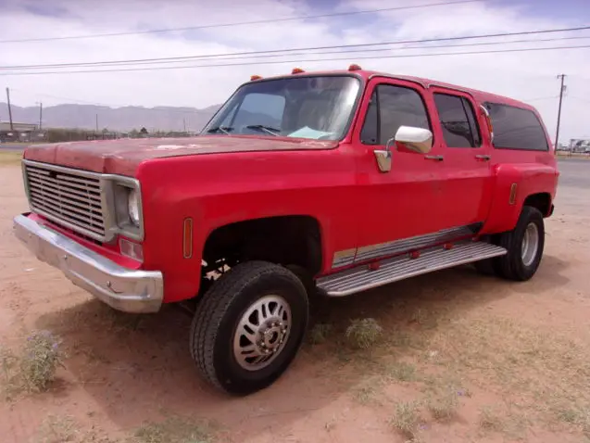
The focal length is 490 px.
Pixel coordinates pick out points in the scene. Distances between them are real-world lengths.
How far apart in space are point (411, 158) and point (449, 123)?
0.88 metres

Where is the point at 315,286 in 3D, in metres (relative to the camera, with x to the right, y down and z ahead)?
(0.15, 0.48, 3.61)

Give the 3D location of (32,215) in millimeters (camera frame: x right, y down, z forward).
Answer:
(-2008, -46, 3775)

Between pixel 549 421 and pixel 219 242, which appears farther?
pixel 219 242

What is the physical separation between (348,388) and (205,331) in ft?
3.37

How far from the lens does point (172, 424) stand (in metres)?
2.76

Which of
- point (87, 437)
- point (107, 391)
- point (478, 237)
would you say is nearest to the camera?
point (87, 437)

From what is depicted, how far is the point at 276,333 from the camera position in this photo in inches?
124

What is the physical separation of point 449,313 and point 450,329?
400mm

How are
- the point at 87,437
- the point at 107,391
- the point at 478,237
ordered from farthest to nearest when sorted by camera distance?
1. the point at 478,237
2. the point at 107,391
3. the point at 87,437

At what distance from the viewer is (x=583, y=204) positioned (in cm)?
1221

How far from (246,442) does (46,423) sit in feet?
3.66

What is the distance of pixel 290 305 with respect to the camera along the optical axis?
321 centimetres

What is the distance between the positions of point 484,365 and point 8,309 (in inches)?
153

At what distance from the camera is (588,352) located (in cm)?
376

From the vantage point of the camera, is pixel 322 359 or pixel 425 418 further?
pixel 322 359

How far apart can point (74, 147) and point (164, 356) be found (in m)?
1.57

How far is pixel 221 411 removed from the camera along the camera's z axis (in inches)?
115

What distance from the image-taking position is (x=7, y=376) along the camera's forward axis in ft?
10.3

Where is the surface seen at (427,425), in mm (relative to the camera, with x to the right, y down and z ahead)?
(750, 1157, 2794)

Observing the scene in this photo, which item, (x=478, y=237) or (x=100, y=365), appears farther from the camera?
(x=478, y=237)

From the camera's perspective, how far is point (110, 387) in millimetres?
3114

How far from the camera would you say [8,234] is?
6813mm
